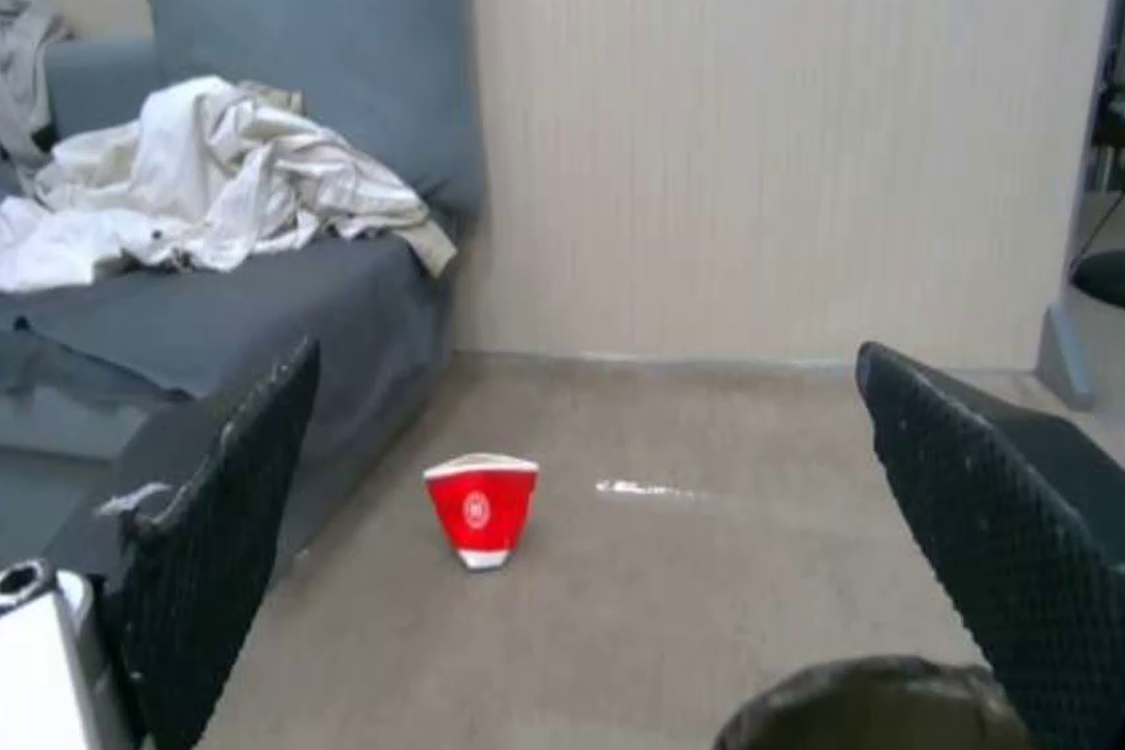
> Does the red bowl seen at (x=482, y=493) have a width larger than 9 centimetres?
yes
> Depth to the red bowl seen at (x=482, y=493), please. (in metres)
0.869 metres
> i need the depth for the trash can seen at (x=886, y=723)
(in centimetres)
35.1 centimetres
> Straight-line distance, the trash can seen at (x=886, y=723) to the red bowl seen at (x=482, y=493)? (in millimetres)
573 millimetres
